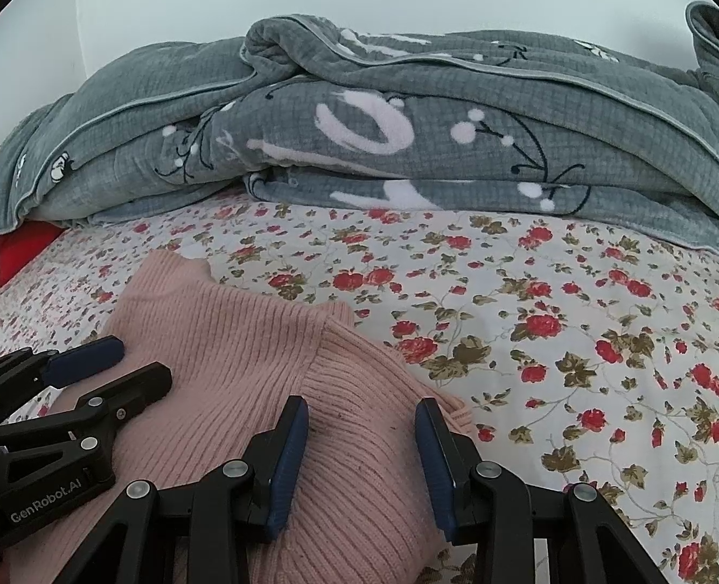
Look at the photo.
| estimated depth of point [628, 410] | 11.4 cm |
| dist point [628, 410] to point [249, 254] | 29.7 cm |
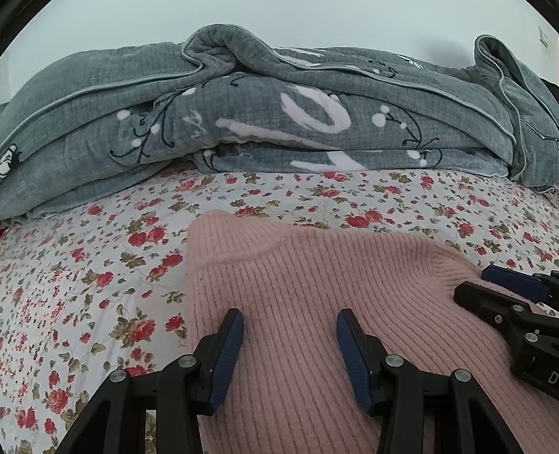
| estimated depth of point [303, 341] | 10.6 cm |
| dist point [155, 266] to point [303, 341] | 14.9 cm |
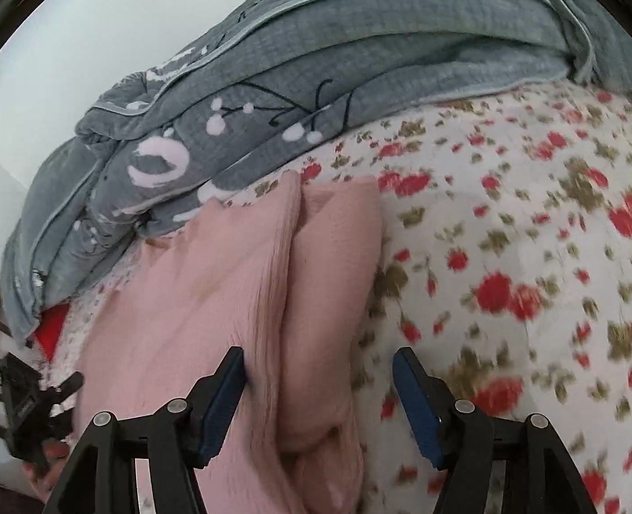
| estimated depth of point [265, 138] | 24.8 cm |
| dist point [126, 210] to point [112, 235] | 9.5 cm |
